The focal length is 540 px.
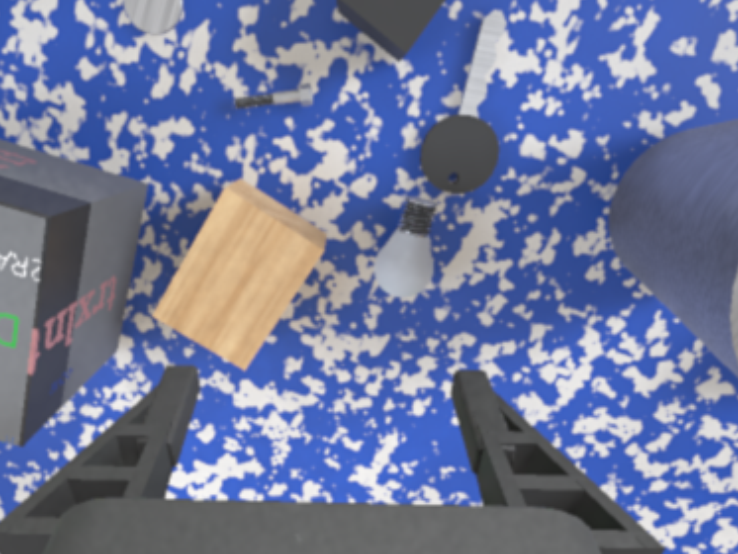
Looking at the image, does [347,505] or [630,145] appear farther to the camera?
[630,145]

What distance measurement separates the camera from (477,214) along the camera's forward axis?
0.208m

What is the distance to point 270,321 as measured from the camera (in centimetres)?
18.7

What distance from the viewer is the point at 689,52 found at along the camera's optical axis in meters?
0.195

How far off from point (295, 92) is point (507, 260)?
0.100 meters

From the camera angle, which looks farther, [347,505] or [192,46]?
[192,46]

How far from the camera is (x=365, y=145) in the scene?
0.652ft

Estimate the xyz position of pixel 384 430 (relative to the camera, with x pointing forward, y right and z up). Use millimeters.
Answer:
(232, 7, -67)

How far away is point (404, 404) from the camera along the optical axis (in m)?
0.229

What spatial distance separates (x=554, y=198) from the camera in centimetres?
20.7

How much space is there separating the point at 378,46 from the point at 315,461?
17.0cm

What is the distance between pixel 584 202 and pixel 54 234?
0.178 metres

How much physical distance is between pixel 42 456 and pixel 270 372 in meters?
0.116

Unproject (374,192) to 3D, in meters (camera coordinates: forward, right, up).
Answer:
(0.204, 0.002, 0.031)

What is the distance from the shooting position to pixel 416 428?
0.763ft

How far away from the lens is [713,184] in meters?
0.145
